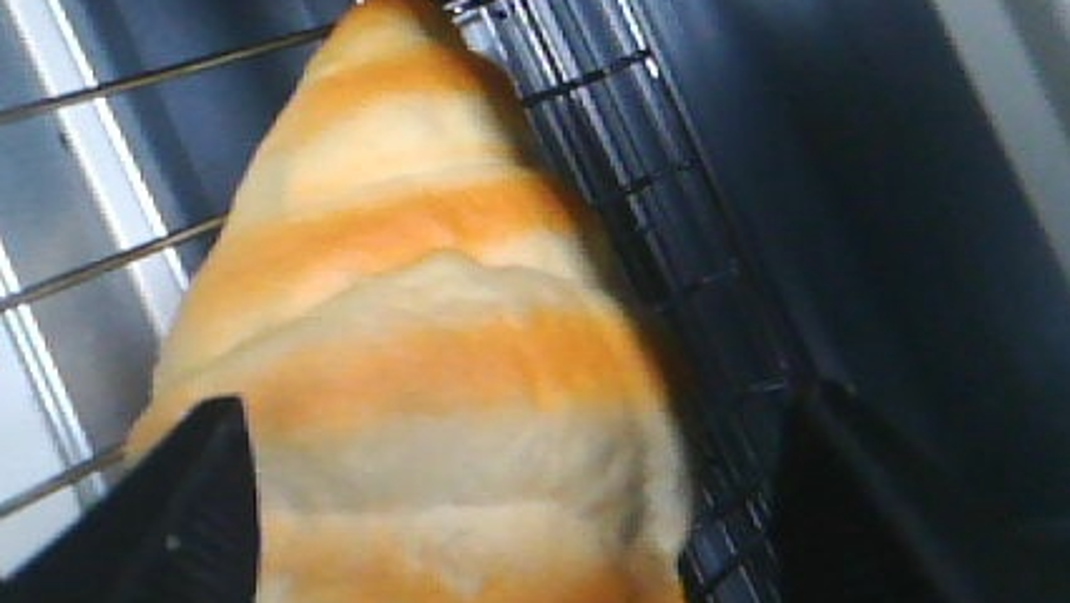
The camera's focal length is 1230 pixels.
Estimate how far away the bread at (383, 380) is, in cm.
15.6
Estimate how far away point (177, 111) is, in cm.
22.4
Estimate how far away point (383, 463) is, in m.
0.141
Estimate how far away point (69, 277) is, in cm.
18.5
